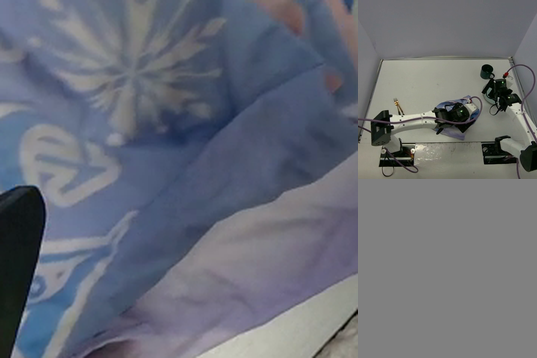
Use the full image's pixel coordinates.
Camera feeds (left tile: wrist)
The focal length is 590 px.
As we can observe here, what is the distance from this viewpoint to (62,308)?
234 mm

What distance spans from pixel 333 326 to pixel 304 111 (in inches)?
4.96

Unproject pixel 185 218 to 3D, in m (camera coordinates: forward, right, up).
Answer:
(0.221, 0.003, -0.014)

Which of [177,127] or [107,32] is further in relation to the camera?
[177,127]

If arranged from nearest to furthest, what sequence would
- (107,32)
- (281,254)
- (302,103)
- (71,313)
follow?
(107,32) < (302,103) < (71,313) < (281,254)

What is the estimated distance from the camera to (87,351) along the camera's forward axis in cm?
27.4

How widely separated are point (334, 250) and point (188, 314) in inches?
2.95

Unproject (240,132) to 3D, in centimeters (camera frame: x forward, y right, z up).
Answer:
(21.5, 2.3, 1.7)

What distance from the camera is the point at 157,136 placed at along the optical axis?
0.227m

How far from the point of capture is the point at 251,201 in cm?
21.8

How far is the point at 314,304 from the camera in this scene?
284mm

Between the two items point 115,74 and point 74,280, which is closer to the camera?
point 115,74

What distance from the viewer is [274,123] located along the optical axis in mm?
212

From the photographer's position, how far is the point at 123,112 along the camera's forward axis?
0.208 metres

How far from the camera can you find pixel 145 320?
28.5 centimetres

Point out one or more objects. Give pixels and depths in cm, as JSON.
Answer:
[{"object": "cloth", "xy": [99, 63], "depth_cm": 19.3}]

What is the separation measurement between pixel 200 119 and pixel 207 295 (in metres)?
0.094

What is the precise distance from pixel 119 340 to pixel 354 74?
15.9 centimetres
